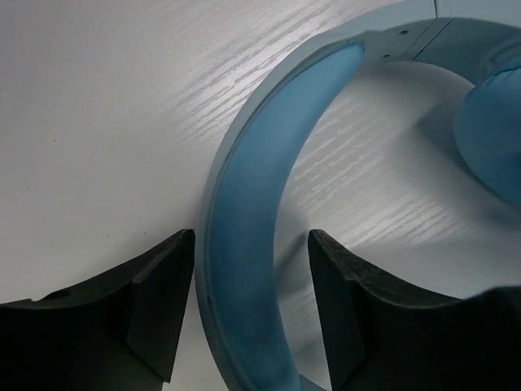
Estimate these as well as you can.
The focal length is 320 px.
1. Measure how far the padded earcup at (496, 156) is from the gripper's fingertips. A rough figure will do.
4 inches
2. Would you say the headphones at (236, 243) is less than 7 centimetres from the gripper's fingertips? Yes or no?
Yes
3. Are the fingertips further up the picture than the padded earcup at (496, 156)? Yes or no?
No
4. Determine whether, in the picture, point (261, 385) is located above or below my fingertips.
Below
